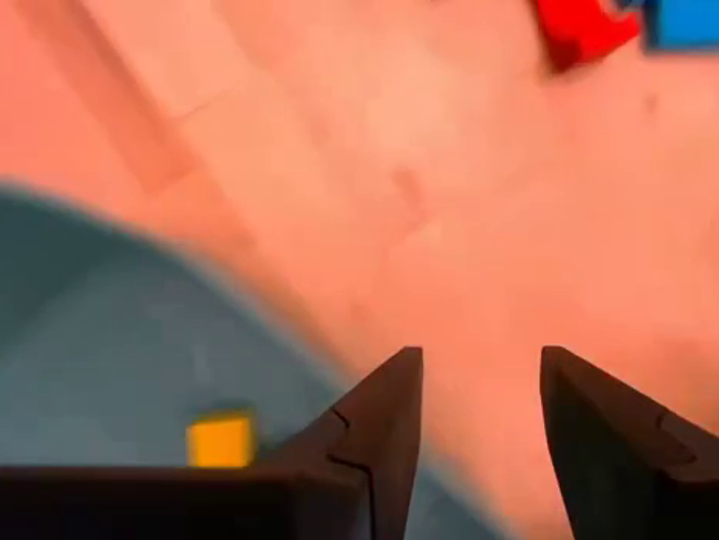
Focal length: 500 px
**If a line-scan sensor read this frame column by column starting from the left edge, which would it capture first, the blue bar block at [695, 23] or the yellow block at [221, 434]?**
the yellow block

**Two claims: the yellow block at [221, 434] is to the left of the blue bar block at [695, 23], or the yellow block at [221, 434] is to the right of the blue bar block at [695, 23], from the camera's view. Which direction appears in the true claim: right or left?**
left

